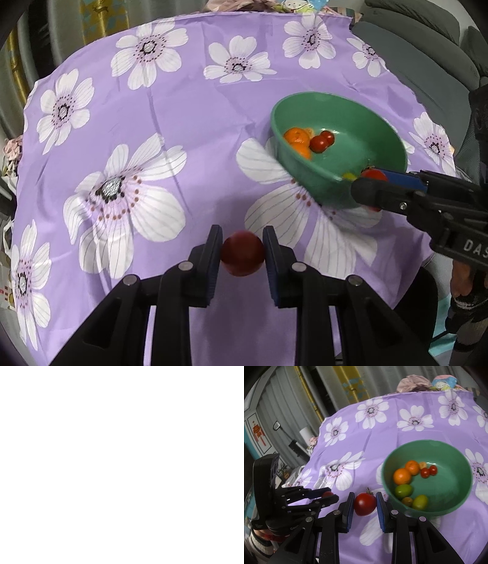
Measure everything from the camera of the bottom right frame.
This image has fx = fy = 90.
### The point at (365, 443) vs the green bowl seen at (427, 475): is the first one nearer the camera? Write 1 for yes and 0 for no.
0

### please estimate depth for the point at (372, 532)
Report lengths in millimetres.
About 153mm

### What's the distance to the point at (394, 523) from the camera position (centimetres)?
About 6.9cm

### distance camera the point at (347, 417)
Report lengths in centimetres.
About 61.8cm

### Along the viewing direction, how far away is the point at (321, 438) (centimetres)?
About 74.5cm

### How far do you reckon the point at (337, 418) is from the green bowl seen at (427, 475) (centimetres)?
About 72.9cm

